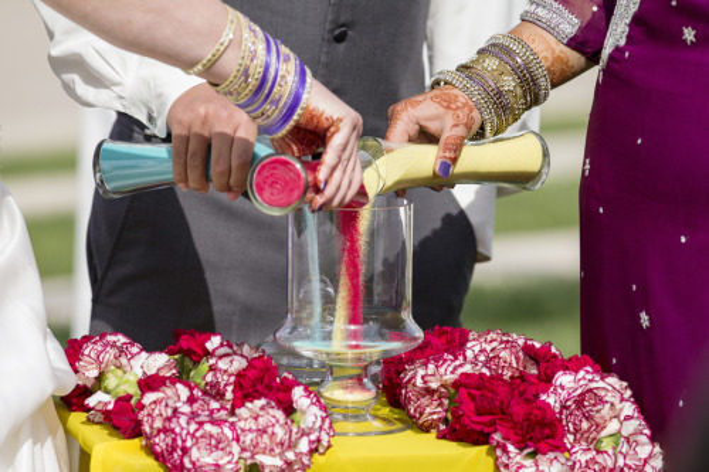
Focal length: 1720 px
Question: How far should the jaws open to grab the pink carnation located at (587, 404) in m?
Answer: About 0.07 m.

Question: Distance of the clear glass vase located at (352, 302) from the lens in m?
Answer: About 1.63 m.

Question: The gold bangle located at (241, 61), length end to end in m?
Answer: About 0.07 m.

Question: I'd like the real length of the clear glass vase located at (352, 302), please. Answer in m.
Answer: About 0.21 m.

